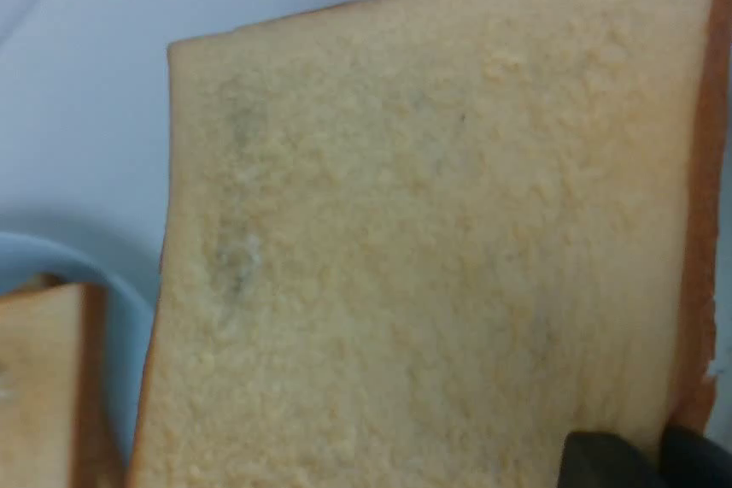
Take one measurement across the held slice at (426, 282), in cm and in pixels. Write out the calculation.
Real size ~ 10.1 cm
Edge pixels: (161, 265), (712, 301)
Apparent size = sqrt((712 - 161)**2 + (301 - 265)**2) = 552 px
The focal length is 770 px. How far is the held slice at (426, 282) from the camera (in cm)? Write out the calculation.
Distance from the camera = focal length * real size / apparent size = 770 * 10.1 / 552 = 14.1 cm
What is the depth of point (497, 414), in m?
0.124
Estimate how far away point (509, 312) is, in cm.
12.5
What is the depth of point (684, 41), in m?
0.115
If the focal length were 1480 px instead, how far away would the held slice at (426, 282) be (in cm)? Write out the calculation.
Distance from the camera = focal length * real size / apparent size = 1480 * 10.1 / 552 = 27.1 cm
